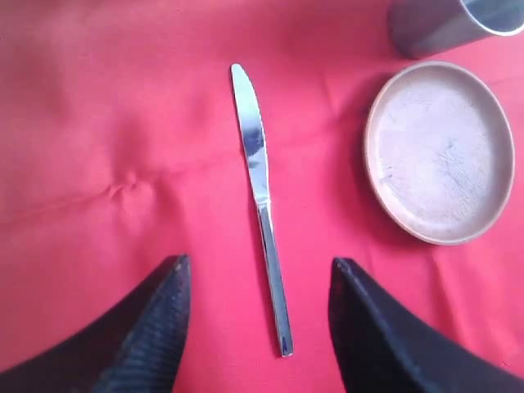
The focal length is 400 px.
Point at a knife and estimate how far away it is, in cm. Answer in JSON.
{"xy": [260, 188], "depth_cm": 29.0}
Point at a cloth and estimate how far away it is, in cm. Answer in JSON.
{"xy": [99, 123], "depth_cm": 25.9}
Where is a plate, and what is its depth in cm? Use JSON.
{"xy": [438, 151], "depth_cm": 34.0}
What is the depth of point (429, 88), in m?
0.34
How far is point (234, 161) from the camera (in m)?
0.29
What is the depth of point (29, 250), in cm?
24.0
